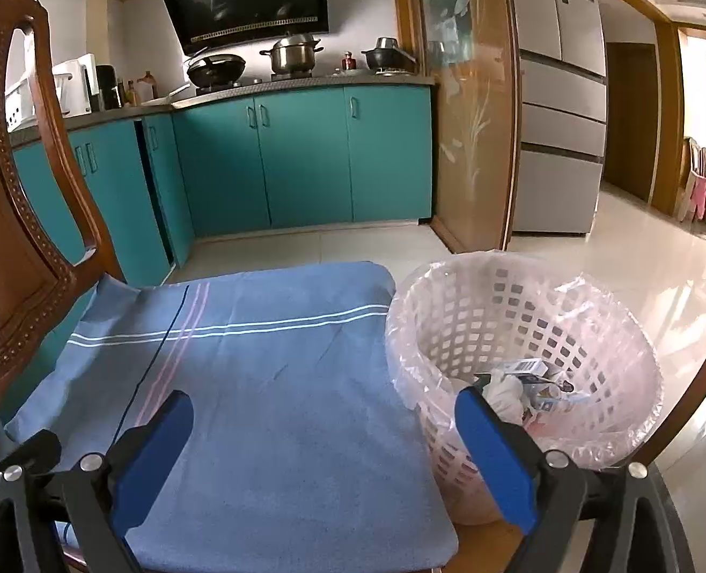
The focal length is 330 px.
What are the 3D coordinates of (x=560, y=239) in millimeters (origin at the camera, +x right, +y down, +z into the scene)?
(1214, -284, 1643)

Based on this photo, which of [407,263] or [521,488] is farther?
[407,263]

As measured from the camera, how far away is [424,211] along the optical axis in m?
1.708

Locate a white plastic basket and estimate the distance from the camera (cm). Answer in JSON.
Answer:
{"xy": [465, 322], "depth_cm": 39.7}

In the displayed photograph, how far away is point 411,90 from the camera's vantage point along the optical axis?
1371mm

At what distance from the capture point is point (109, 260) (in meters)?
0.399

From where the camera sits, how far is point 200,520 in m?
0.165

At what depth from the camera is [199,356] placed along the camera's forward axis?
31.8 cm

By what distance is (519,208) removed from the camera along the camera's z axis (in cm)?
155.2

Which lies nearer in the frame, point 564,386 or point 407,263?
point 564,386

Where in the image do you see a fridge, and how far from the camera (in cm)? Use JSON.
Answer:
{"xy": [562, 113], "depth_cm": 127.9}

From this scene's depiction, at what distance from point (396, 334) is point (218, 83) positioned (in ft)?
5.702

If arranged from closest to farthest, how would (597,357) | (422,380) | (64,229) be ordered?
(422,380) → (597,357) → (64,229)

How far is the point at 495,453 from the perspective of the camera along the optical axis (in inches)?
3.15

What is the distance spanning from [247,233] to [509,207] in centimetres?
126.7

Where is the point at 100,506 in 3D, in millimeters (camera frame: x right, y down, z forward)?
(-52, 46, 42)

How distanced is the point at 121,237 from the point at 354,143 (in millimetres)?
1105

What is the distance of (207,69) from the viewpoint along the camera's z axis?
129.2cm

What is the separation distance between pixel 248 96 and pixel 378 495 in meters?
1.595
